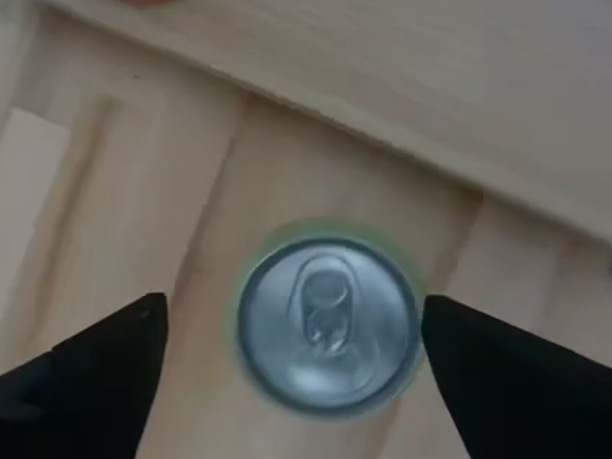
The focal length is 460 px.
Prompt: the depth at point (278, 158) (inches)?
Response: 9.8 in.

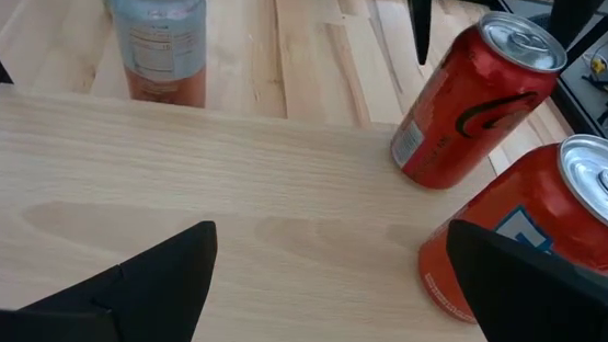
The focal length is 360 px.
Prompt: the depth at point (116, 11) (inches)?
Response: 9.6 in.

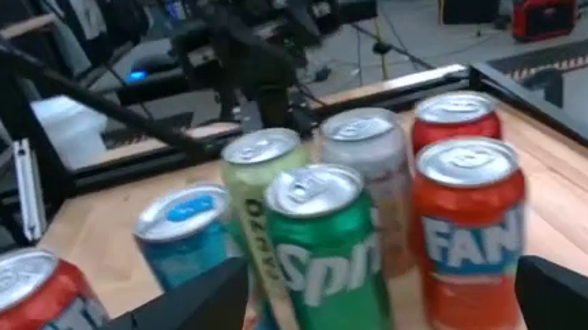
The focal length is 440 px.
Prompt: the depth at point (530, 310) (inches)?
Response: 3.6 in.

